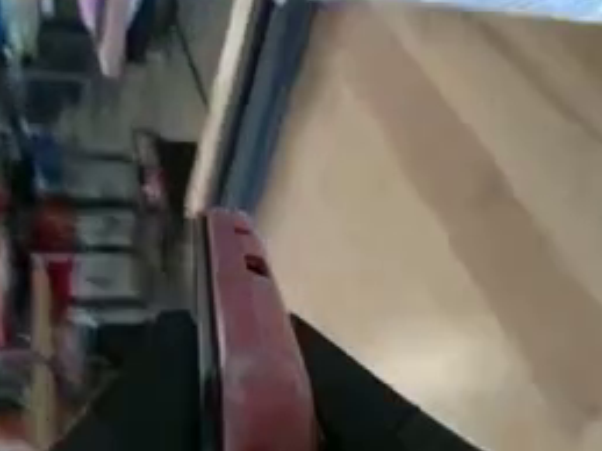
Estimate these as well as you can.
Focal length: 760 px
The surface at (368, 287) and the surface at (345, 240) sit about 3.9 cm from each other.
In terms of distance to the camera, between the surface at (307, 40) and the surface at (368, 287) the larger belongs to the surface at (307, 40).
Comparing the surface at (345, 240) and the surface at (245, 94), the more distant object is the surface at (245, 94).
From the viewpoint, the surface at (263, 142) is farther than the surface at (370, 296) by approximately 15.6 cm.
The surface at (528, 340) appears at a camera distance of 30.0 cm.
